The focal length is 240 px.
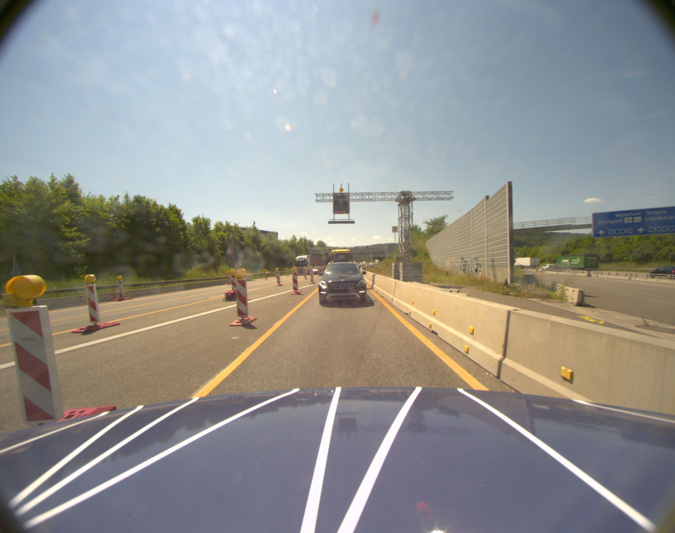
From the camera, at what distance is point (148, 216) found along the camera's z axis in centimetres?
3165

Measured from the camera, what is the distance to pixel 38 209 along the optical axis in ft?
67.0

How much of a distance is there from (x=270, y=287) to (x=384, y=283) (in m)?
12.0

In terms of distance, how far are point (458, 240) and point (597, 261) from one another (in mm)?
56606

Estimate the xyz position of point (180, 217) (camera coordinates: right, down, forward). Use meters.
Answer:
(-25.66, -8.44, 38.52)

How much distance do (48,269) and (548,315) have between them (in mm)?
35565

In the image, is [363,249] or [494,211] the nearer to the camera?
[494,211]

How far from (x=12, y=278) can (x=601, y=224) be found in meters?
64.6

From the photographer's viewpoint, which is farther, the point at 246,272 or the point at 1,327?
the point at 246,272

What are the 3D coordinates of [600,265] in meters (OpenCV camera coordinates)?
(60.62, -0.88, 54.94)

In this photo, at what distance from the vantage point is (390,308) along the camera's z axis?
8.89 metres

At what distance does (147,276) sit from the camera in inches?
1105

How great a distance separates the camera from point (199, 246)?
40.9 meters

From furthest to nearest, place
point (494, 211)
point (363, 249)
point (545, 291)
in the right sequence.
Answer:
point (363, 249) > point (494, 211) > point (545, 291)

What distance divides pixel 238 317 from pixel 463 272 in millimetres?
19055

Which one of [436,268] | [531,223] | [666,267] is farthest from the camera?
[666,267]

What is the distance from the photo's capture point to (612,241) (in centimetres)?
6718

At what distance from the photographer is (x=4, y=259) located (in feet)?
63.1

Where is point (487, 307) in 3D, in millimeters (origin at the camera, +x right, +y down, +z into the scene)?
(5414, 1390, 8614)

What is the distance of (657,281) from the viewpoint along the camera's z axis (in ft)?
73.7

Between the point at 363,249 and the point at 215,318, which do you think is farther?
the point at 363,249

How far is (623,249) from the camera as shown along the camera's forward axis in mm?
60677

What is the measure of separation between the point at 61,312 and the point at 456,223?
1195 inches
